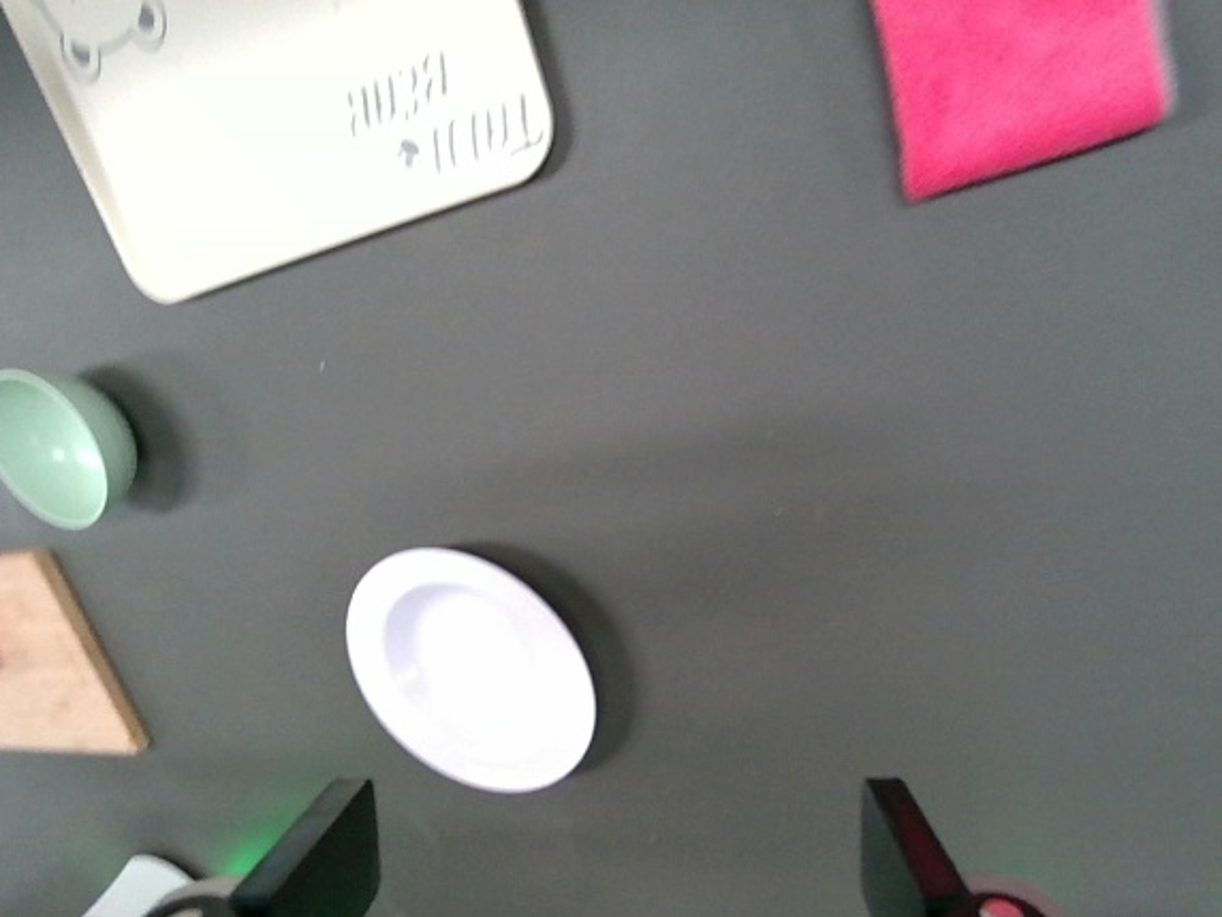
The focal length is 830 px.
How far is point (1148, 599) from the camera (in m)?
0.477
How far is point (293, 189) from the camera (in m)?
0.560
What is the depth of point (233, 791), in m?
0.884
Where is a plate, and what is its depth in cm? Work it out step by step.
Position in the image: (468, 667)
Endpoints: (369, 570), (568, 770)
Apparent size = sqrt((568 - 369)**2 + (770 - 570)**2) = 282 px
Real size ~ 21.8 cm
Depth = focal length * real size / apparent size = 830 * 21.8 / 282 = 64.2 cm
